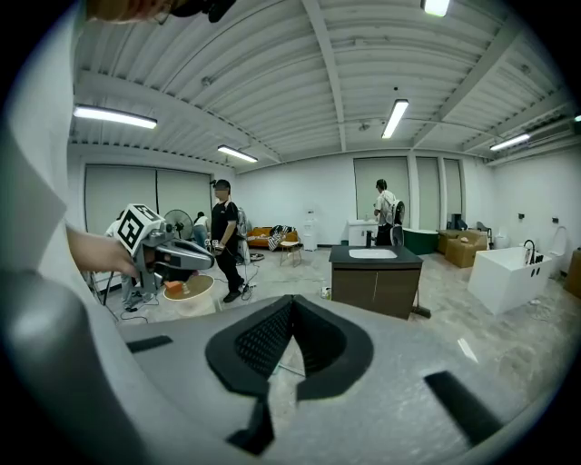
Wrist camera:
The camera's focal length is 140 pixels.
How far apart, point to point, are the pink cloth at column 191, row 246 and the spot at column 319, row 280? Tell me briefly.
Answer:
I can't answer that: there isn't a pink cloth in the photo.
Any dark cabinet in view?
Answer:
yes
